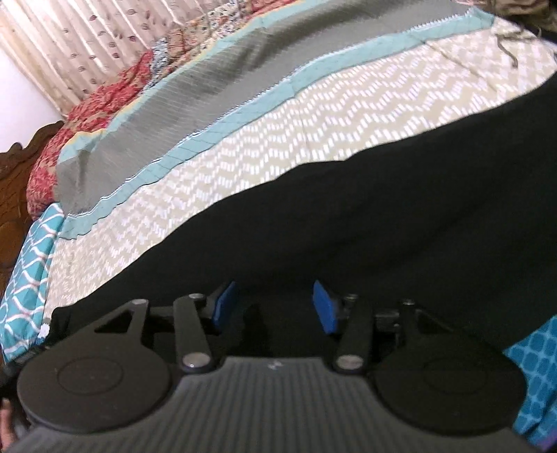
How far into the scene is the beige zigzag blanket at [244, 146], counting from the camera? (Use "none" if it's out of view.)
35.4 cm

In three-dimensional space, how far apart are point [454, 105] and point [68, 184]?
107.2 cm

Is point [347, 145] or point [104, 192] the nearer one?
Point [347, 145]

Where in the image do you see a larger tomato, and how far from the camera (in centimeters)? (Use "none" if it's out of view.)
none

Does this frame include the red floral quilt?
Yes

